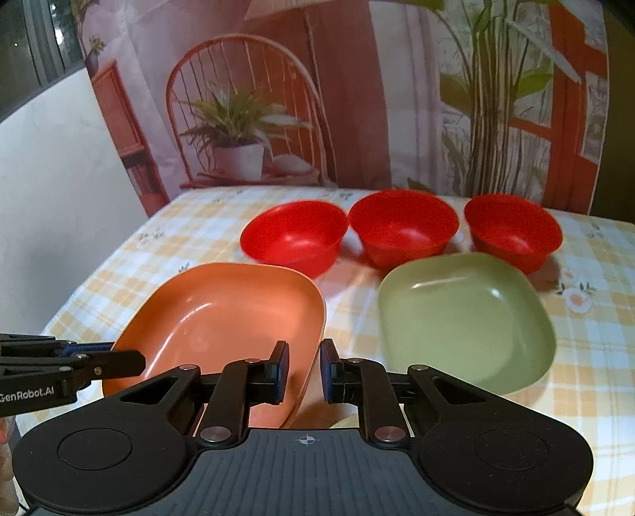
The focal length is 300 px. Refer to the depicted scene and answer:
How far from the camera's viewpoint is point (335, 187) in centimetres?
60.2

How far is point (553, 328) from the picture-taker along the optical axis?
17.3cm

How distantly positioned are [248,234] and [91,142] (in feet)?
3.019

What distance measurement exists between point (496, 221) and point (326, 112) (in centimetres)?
35.3

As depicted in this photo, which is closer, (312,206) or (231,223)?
(312,206)

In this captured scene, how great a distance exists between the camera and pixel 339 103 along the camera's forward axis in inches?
18.06

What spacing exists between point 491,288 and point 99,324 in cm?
48.7

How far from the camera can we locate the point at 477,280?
0.839 feet

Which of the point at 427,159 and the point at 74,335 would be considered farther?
the point at 427,159

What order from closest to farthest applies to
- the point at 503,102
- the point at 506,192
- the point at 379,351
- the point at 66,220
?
the point at 379,351
the point at 503,102
the point at 506,192
the point at 66,220

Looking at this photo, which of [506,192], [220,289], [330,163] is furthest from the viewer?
[330,163]

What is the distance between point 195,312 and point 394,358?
16.2cm

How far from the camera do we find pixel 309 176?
0.603m

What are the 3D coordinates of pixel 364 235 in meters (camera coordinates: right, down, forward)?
(0.068, -0.048, 0.333)

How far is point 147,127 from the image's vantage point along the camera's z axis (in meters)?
0.678

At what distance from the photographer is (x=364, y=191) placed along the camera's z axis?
0.467 m

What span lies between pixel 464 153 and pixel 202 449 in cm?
52.7

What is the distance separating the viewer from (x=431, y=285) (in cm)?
26.8

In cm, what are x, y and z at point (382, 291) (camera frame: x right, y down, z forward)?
(6.7, 1.3, 25.5)

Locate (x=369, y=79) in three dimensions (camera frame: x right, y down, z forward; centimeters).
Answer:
(10.6, -32.7, 40.3)

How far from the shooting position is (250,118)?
1.799 ft

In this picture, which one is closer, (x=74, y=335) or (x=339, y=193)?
(x=74, y=335)

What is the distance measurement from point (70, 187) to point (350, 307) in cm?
109.6
